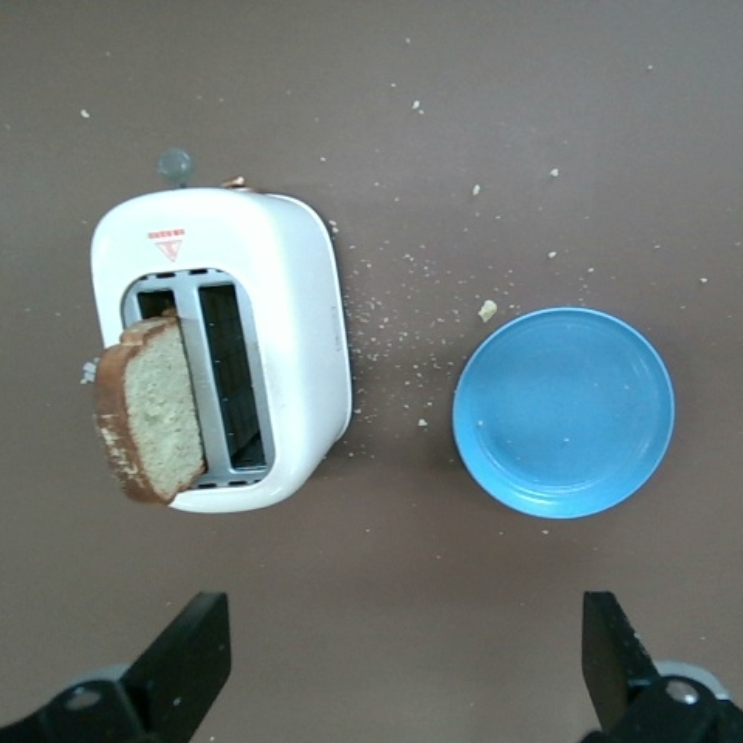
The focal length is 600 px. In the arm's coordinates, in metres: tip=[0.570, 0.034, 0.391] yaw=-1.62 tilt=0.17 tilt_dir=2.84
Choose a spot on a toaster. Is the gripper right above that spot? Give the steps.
Toaster: at (225, 364)
Where the gripper would land: (453, 337)
Gap right in the image ≈ -0.155 m
Gap up in the image ≈ 0.008 m (measured in the arm's xy plane; from this camera angle, the point appears below the landing spot)
Image right, in the arm's axes = (cos(yaw), sin(yaw)) = (cos(-1.62), sin(-1.62)) = (-0.049, -0.999)
Image up, in the arm's axes = (-sin(yaw), cos(yaw)) = (0.999, -0.049)
Move = gap right × image right + gap up × image up = -0.155 × (-0.049, -0.999) + 0.008 × (0.999, -0.049) = (0.016, 0.154) m
Target = tip + move = (0.570, 0.034) + (0.016, 0.154) = (0.586, 0.188) m
Distance to move = √(0.016² + 0.154²) = 0.155 m
Lined up (within 0.02 m)? 0.155 ≥ 0.02, so no
